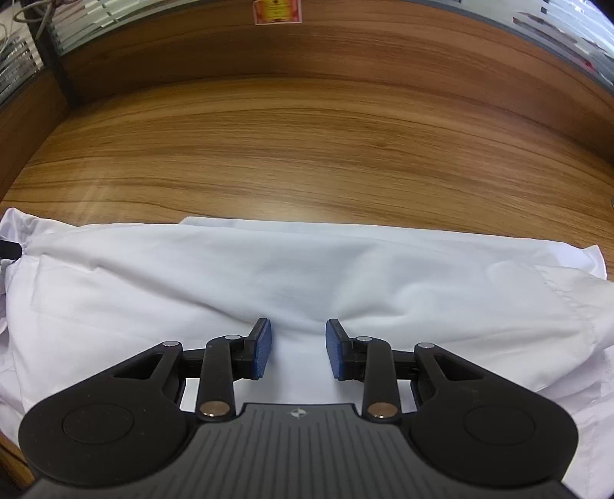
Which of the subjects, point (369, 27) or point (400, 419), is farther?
point (369, 27)

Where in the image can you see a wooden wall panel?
[345,50]

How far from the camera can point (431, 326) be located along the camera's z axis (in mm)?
148

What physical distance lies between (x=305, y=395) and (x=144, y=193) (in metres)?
0.246

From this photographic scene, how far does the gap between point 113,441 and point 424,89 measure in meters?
0.459

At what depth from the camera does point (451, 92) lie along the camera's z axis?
32.4 cm

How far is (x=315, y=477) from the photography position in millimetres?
39

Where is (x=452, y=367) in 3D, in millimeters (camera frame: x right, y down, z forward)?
(50, 35, 77)

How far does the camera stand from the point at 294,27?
30.0cm

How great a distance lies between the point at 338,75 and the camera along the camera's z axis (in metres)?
0.351

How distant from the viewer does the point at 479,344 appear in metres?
0.142

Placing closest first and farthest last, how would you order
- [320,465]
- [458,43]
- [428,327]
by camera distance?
[320,465] < [428,327] < [458,43]

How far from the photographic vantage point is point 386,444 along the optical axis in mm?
46

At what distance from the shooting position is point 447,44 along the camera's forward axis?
0.876 feet

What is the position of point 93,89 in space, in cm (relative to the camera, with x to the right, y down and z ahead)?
(-40.4, -34.2, 39.8)

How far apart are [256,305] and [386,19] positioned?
1.261 feet

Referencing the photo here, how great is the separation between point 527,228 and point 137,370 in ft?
1.027

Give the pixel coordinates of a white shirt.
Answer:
(307,276)

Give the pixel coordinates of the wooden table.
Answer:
[307, 146]

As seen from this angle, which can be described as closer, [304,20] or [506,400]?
[506,400]
